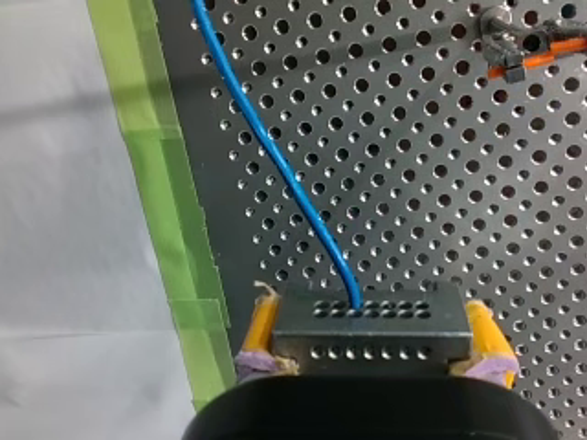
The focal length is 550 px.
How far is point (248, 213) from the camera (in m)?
0.376
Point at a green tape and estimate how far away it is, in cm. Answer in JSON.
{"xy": [123, 19], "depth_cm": 33.2}
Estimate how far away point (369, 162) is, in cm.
35.1
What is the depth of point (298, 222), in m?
0.378
